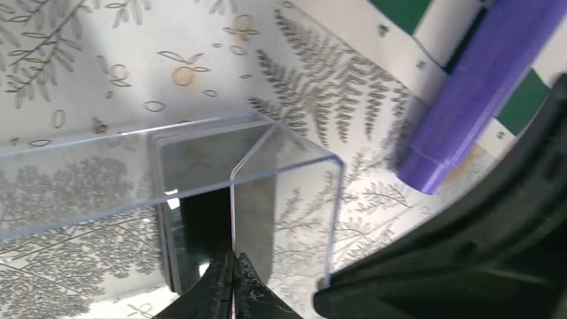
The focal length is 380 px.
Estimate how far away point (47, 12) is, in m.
0.130
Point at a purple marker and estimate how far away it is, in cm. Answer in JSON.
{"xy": [522, 19], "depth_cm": 19.0}
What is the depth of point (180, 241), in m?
0.189
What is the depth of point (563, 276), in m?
0.092
